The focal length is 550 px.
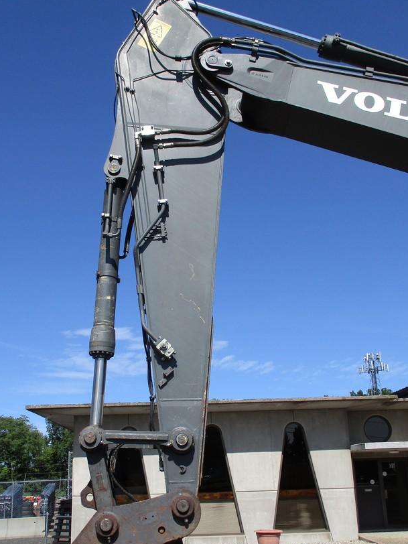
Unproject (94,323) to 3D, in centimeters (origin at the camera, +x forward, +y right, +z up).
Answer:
(382, -77, -37)

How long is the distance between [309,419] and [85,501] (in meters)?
13.1

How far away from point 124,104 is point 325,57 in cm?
178

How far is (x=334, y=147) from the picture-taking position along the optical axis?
465 centimetres

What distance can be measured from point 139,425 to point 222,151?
12527 mm

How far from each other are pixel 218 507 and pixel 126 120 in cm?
1322

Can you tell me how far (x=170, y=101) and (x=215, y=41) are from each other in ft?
2.05

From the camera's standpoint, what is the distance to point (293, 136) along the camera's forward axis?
469cm

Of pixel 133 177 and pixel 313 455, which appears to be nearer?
pixel 133 177

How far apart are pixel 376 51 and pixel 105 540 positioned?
4292 mm

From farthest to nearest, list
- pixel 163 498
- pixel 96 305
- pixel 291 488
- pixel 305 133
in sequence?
pixel 291 488, pixel 305 133, pixel 96 305, pixel 163 498

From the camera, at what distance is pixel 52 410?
1462 cm

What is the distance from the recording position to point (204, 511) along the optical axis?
48.9 ft

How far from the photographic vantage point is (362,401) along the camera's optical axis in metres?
15.1

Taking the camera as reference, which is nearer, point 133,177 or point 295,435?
point 133,177

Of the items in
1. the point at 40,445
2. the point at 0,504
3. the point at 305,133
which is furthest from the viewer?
the point at 40,445

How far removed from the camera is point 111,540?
123 inches

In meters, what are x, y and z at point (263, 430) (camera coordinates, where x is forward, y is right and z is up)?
(15.61, 1.72, -4.57)

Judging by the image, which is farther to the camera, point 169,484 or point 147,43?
point 147,43

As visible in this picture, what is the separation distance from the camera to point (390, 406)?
56.6 ft

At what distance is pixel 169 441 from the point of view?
3469mm

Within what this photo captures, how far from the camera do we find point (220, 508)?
1503cm

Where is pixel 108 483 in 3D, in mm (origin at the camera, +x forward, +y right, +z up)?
(3373, -603, -1340)
